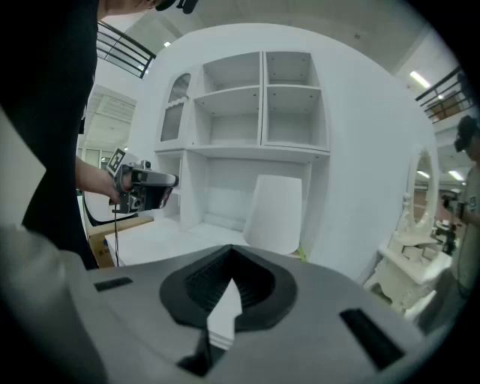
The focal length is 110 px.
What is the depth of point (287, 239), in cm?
23.4
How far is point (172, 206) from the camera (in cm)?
84.9
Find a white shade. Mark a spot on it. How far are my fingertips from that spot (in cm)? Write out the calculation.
Where the fingertips would meet: pixel (233, 244), depth ≈ 10.7 cm
White shade: pixel (272, 228), depth ≈ 23.5 cm
Forward = object depth - fingertip depth = 23.5 - 10.7 = 12.8 cm
Right of the fingertips ≈ 7.8 cm
Down from the fingertips ≈ 2.8 cm
Distance = √(forward² + right² + down²) = √(12.8² + 7.8² + 2.8²) = 15.2 cm
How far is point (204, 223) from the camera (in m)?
0.827
